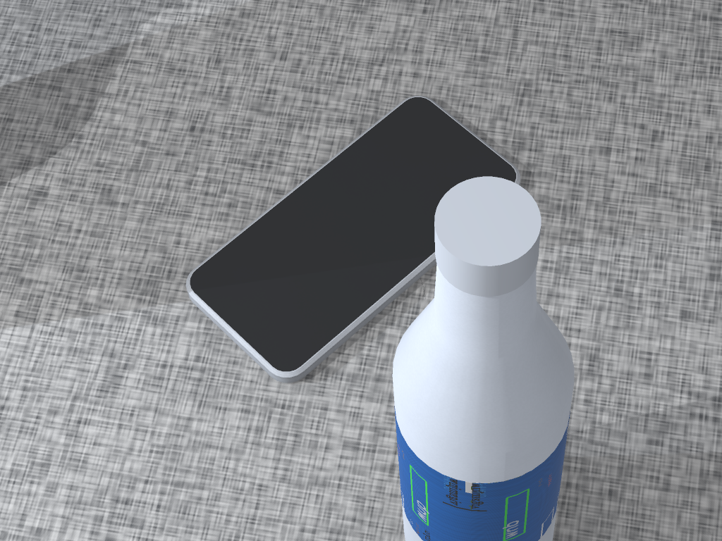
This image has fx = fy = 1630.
If I'm looking through this camera, how far away is the bottle at (483, 379) in cm? No need to be exact. Spell it out.
Answer: fifty centimetres
If I'm looking through this camera, how far away is point (704, 390) in cm? No need to be exact. Spell it out.
Answer: sixty-eight centimetres
If I'm looking through this camera, how far away is the phone at (341, 240) in cm? No need to be exact. Spell it out.
Answer: seventy-two centimetres
If I'm looking through this camera, how far away is point (429, 268) in cm? No need to be exact. Spell it out.
Answer: seventy-two centimetres
If I'm looking through this camera, how far away is point (56, 417) in cm? No need to be exact. Spell it out.
Answer: sixty-nine centimetres
If I'm looking through this camera, how far away is point (457, 537) in cm? No need to be exact. Spell it out.
Answer: fifty-nine centimetres
